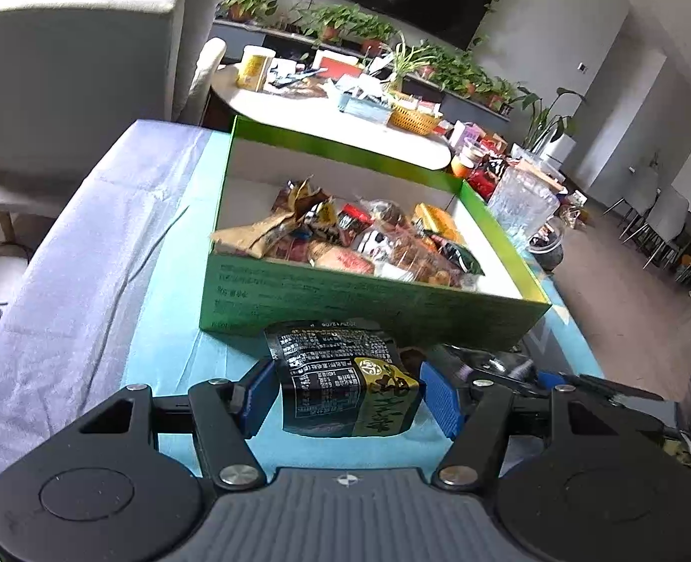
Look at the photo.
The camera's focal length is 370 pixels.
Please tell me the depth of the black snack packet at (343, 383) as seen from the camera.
13.3cm
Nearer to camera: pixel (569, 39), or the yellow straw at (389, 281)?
No yellow straw in this image
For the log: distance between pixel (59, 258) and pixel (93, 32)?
39.4cm
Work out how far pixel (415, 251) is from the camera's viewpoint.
31.9cm
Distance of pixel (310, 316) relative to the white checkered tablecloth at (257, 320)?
Not in view
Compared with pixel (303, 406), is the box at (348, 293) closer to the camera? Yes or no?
No
